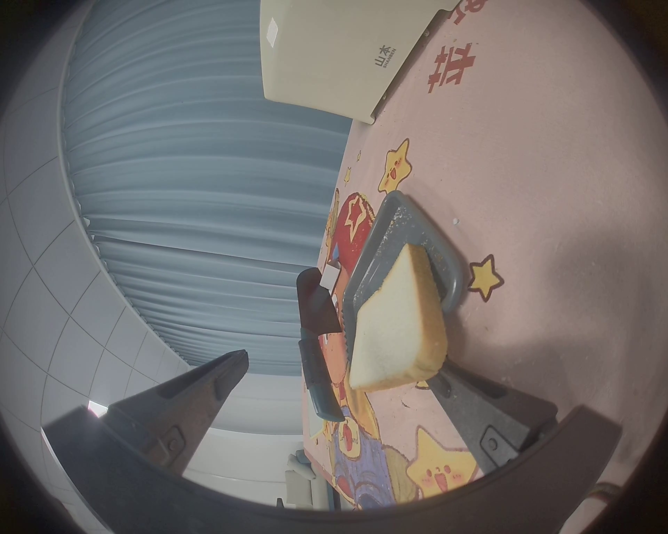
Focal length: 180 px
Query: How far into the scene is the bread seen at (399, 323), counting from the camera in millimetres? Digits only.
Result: 85
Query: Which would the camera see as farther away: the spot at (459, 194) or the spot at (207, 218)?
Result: spot at (207, 218)
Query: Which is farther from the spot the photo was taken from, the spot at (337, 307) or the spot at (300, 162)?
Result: spot at (300, 162)
